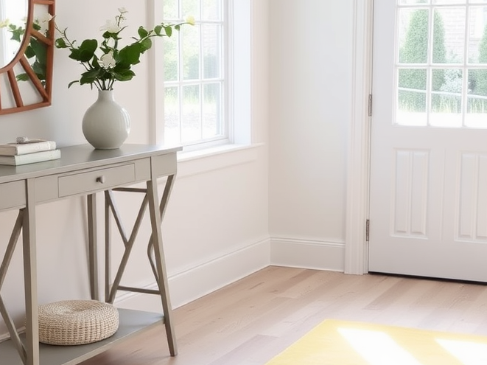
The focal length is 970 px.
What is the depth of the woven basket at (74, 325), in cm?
360.5
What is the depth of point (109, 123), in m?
3.811
